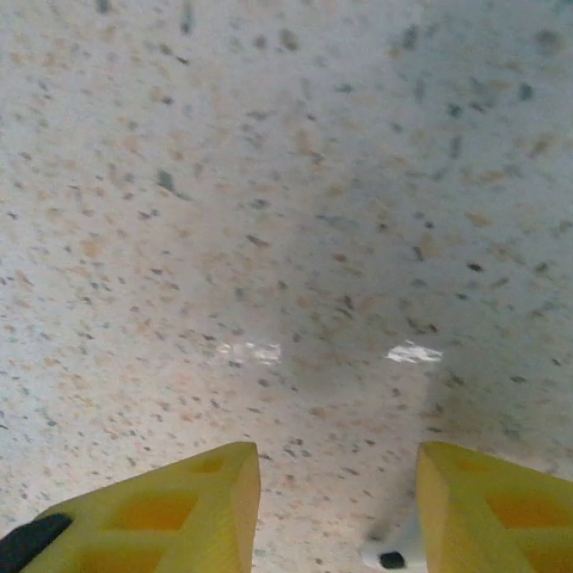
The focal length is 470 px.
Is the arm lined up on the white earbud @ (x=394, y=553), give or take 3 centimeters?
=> no
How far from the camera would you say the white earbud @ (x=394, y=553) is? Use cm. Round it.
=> about 12 centimeters
